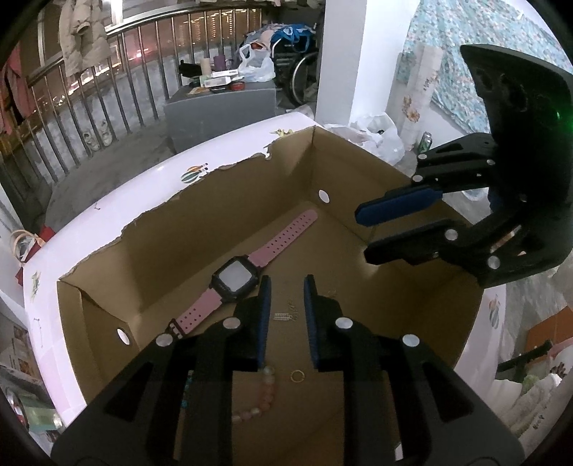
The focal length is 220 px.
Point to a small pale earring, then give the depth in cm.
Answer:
[282,316], 20.9 cm

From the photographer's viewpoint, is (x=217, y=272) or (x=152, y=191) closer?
(x=217, y=272)

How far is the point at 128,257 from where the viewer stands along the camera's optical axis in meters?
0.150

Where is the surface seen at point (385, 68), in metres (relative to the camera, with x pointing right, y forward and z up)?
(0.623, 1.018, 1.028)

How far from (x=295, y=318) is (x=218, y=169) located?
15.9 centimetres

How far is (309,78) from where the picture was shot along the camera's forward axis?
1.411 meters

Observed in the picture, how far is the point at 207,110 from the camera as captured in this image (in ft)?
2.894

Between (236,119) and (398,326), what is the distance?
3.435 feet

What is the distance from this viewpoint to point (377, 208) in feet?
0.417

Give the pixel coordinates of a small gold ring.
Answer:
[297, 375]

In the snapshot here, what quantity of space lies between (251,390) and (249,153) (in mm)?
358

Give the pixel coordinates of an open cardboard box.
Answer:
(222, 201)

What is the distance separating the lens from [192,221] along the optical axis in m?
0.185

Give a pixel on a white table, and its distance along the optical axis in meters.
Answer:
[107, 201], 0.305 meters

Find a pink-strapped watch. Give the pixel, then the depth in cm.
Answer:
[236, 280], 21.6 cm

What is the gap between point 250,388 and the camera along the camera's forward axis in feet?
0.536

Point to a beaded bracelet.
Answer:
(259, 398)

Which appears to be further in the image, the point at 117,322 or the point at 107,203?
the point at 107,203

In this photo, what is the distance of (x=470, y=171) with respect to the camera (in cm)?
10.5

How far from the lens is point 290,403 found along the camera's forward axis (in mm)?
155

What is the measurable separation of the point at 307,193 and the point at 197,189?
0.163 m

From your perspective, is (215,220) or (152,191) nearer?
(215,220)

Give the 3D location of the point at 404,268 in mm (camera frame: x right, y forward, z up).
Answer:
(138, 231, -46)
